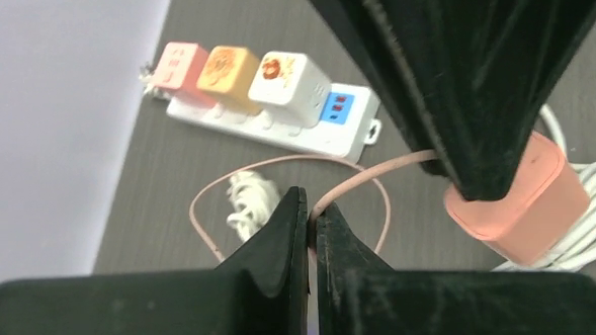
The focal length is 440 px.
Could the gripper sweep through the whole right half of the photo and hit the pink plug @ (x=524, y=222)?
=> yes
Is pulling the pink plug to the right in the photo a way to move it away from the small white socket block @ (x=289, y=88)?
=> yes
